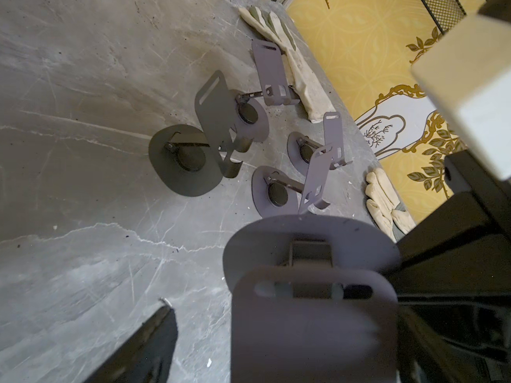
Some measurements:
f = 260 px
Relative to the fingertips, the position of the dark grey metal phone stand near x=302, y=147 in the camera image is higher.
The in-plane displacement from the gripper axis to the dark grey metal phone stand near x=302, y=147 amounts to 4.0 centimetres to the right and 7.6 centimetres down.
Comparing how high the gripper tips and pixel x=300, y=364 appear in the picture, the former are higher.
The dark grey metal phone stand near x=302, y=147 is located 36.6 centimetres from the end effector's fingertips.
